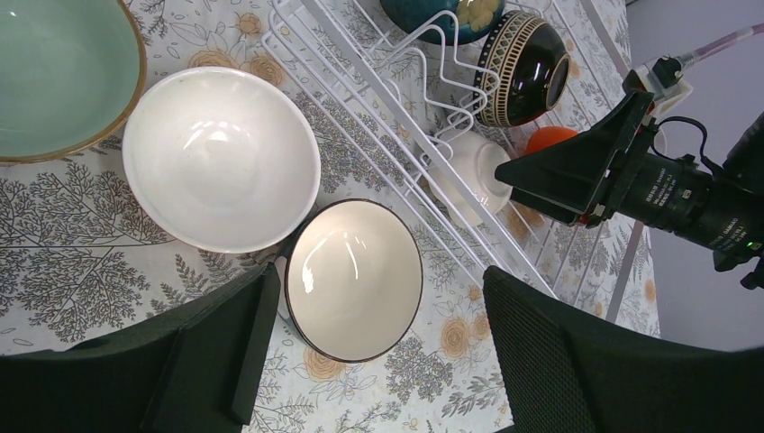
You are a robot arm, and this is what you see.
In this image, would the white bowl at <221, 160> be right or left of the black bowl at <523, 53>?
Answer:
left
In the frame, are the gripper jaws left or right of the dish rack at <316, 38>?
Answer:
right
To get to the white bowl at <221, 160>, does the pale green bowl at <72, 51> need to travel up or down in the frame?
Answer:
down
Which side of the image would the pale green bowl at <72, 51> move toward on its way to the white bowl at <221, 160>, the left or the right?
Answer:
right
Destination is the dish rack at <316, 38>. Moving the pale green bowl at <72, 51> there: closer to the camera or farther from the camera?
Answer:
farther
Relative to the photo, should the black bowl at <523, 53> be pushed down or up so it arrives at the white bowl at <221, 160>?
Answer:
down
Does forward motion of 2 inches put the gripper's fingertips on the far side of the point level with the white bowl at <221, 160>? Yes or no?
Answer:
No
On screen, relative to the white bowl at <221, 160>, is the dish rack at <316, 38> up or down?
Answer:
up
